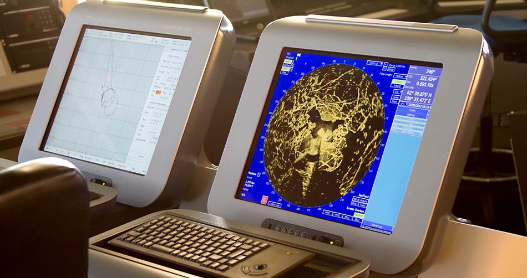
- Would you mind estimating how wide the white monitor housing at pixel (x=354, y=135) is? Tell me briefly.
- Around 1.7 ft, I'd say.
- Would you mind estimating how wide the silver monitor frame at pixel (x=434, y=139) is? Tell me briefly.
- Around 1.5 ft, I'd say.
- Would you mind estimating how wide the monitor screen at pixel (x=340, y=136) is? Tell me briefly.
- Around 1.4 ft, I'd say.
